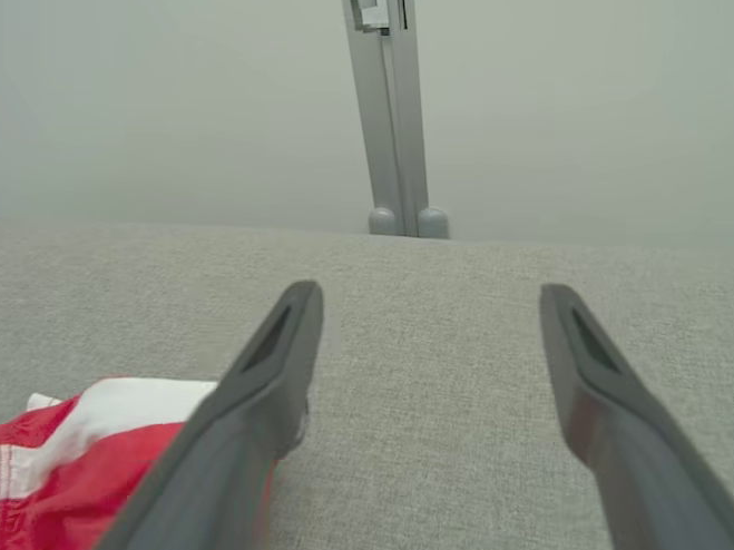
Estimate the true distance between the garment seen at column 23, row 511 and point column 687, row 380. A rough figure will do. ~30 cm
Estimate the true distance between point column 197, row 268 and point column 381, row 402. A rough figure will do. ~20 cm
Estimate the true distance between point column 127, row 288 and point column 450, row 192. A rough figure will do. ~43 cm
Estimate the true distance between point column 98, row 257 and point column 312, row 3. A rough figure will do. ~37 cm
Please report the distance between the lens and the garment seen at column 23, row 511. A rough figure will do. About 22 cm from the camera.
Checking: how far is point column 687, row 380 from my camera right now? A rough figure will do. 27 cm or so.
